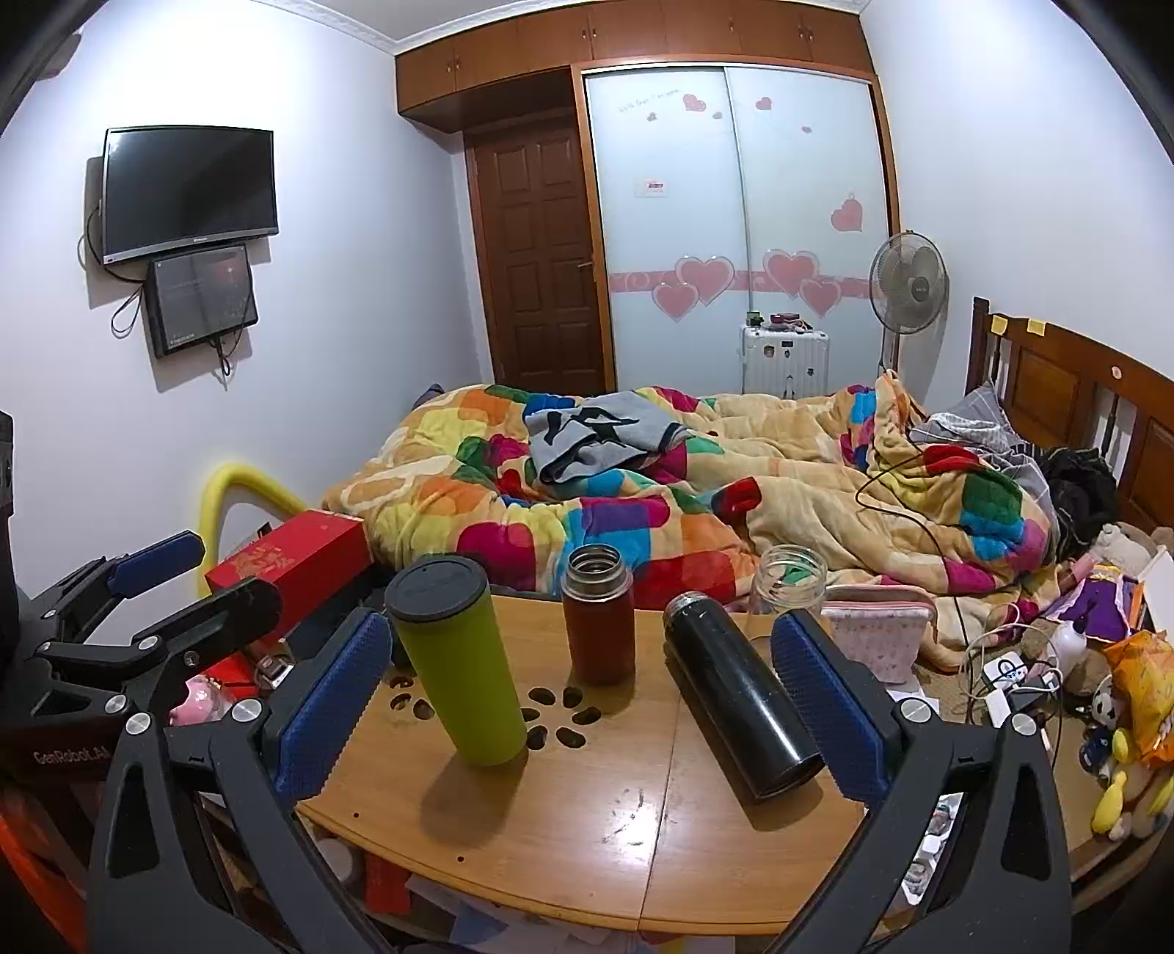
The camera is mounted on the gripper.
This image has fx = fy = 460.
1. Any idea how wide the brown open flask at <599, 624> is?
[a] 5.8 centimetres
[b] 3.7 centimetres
a
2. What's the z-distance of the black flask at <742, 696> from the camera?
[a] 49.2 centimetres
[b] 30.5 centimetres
b
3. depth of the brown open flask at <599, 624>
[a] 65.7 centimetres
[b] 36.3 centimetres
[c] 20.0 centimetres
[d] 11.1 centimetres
b
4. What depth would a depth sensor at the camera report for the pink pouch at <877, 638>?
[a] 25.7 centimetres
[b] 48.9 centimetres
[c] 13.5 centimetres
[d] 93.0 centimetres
b
